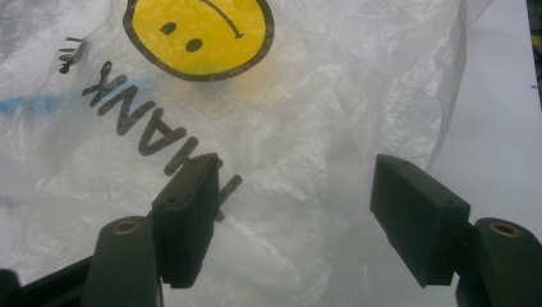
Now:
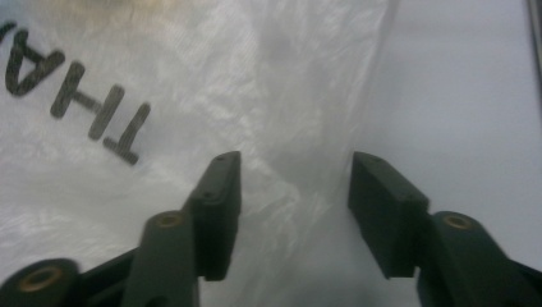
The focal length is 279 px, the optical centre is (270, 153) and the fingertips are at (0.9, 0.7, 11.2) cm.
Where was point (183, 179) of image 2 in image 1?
[255, 234]
